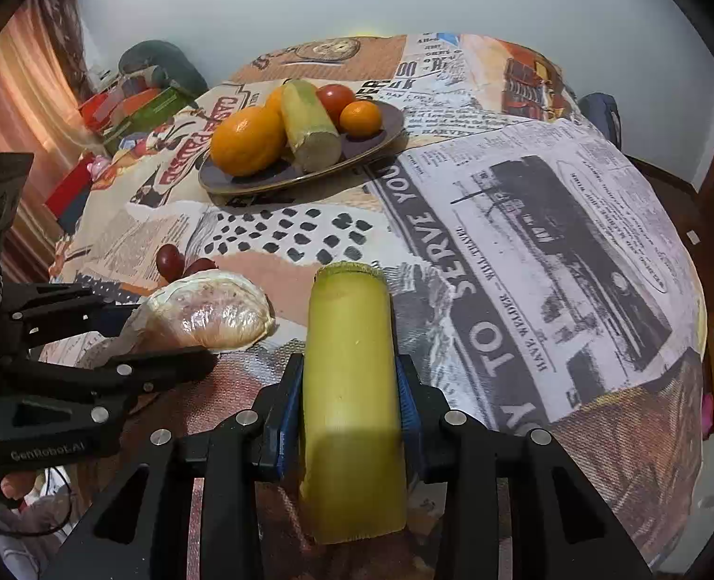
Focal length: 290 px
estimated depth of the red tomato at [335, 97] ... 224 millimetres.
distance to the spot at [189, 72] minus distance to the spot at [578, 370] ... 889 millimetres.
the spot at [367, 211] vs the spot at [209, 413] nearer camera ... The spot at [209, 413].
